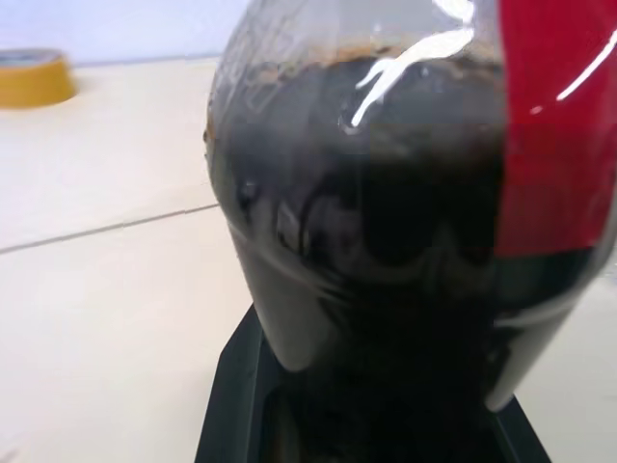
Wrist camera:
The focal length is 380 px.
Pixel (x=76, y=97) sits 40.4 cm from the camera.
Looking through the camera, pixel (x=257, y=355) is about 6.3 cm away.
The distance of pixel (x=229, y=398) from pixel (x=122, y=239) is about 19.0 cm.
